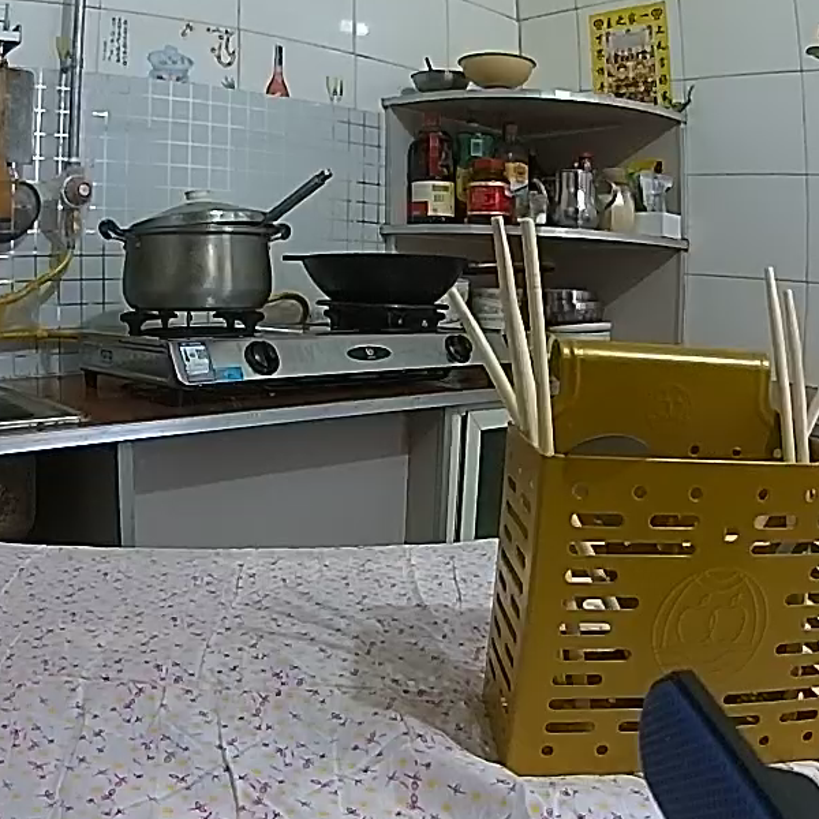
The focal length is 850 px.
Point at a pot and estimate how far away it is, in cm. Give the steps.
Location: (201, 253)
Opposite edges: (213, 195), (231, 311)
Apparent size = √((231 − 213)² + (311 − 195)²) = 117 px
Actual size ≈ 19.3 cm
Distance from the camera = focal length × actual size ÷ apparent size = 850 × 19.3 ÷ 117 = 140.2 cm
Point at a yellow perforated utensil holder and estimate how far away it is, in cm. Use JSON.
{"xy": [732, 567], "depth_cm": 28.7}
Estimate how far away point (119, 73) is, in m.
1.57
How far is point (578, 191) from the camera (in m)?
1.84
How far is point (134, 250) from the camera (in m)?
1.32
